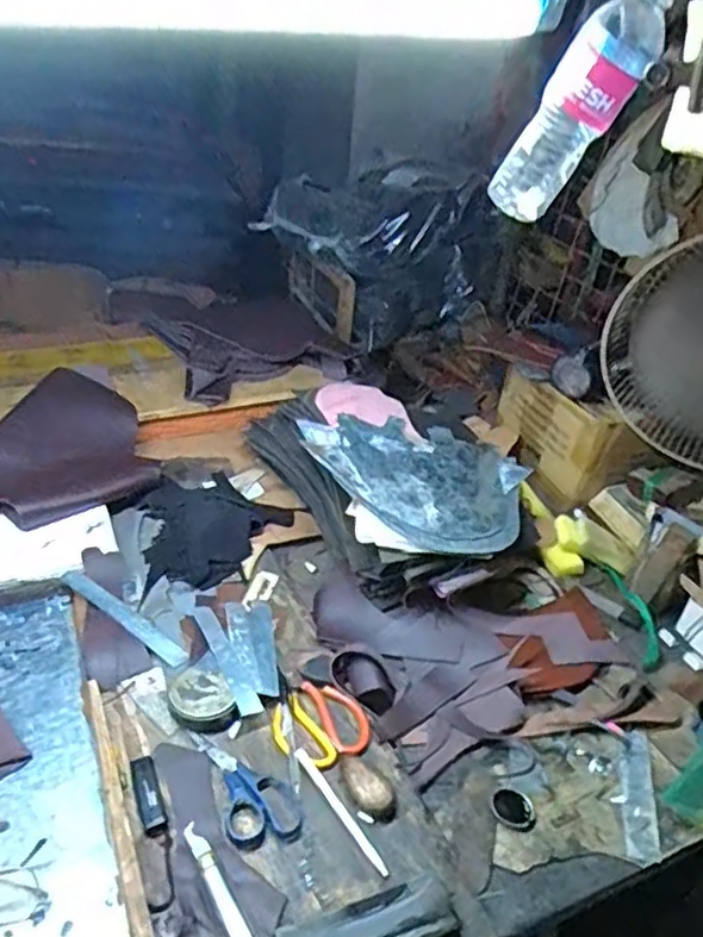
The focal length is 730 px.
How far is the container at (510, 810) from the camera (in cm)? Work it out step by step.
Edge pixels: (491, 810), (534, 810)
Real size across the view ≈ 4.3 cm
Size in pixels = 534 - 491 = 43 px
Depth = focal length * real size / size in pixels = 730 * 4.3 / 43 = 73.0 cm
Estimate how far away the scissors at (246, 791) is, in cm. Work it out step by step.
Edge pixels: (204, 735), (248, 850)
Real size across the view ≈ 12.2 cm
Size in pixels = sqrt((248 - 204)^2 + (850 - 735)^2) = 123 px
Depth = focal length * real size / size in pixels = 730 * 12.2 / 123 = 72.4 cm
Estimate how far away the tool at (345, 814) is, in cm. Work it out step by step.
Edge pixels: (296, 750), (389, 875)
Real size across the view ≈ 14.9 cm
Size in pixels = sqrt((389 - 296)^2 + (875 - 750)^2) = 156 px
Depth = focal length * real size / size in pixels = 730 * 14.9 / 156 = 69.7 cm
